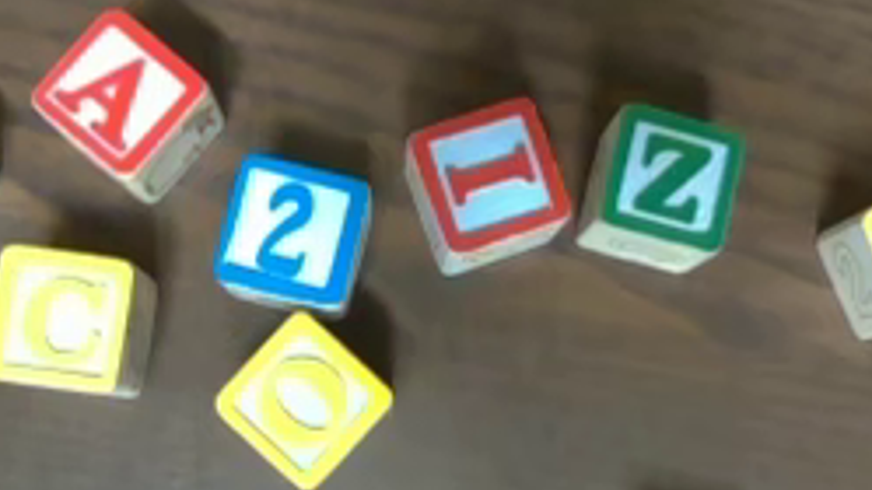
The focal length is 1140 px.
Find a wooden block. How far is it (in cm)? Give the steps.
Position in the image: (120, 96)
Endpoints: (87, 158), (174, 57)
Size in pixels = √((174 − 87)² + (158 − 57)²) = 133 px
Real size ≈ 3.0 cm
Distance from the camera = focal length × real size ÷ size in pixels = 1140 × 3.0 ÷ 133 = 25.7 cm
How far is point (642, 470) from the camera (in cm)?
28.8
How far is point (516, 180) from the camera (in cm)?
25.9
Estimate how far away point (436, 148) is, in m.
0.258
